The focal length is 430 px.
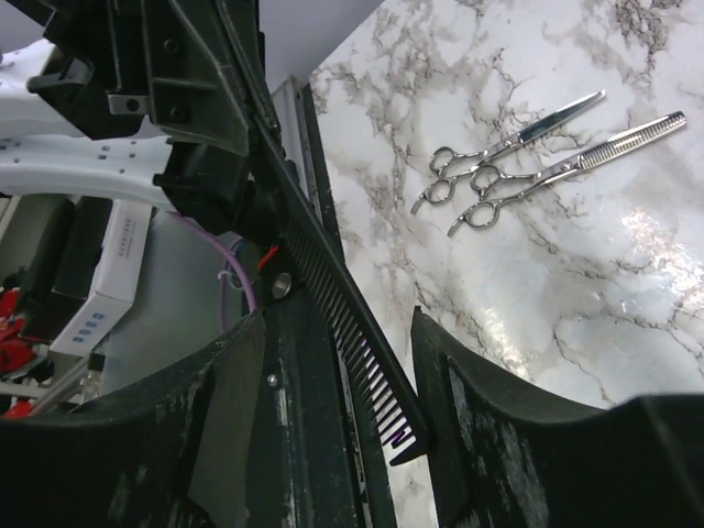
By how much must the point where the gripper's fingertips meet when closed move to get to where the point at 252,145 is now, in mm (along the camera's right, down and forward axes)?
(-34, -67, 21)

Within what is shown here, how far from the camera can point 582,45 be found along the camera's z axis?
33.7 cm

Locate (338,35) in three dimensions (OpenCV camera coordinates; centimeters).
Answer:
(-2.4, -33.7, 62.7)

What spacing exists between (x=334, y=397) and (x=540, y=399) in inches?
12.35

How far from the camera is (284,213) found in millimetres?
165

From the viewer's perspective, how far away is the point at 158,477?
0.07 metres

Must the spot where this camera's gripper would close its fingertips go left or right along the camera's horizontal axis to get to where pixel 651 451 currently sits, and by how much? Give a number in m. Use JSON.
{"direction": "right", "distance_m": 0.029}

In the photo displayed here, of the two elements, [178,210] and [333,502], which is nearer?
[333,502]

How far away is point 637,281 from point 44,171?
0.51 m

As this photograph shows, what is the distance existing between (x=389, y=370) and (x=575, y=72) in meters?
0.32

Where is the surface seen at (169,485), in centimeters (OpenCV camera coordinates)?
(-3.1, 3.7, 7.3)

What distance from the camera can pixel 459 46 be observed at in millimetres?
437

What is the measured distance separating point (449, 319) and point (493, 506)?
26.2cm

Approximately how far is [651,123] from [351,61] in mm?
400

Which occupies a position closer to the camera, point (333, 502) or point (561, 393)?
point (561, 393)

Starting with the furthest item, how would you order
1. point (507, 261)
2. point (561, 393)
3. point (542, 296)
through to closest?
point (507, 261), point (542, 296), point (561, 393)

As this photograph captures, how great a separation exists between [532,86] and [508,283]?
0.570 feet

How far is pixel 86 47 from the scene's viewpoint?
0.28m

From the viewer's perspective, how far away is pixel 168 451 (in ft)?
0.24

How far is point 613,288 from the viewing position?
25.7 cm

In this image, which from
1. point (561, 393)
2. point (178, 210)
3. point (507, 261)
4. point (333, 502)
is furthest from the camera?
point (178, 210)

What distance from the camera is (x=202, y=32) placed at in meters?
0.18

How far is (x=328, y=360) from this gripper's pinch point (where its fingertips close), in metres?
0.26

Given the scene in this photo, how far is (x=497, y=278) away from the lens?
1.021 feet

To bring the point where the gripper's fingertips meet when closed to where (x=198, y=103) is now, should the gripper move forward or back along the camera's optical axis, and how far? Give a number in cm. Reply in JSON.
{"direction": "forward", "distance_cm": 5.1}

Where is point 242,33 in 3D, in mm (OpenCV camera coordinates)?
(-48, -100, 184)
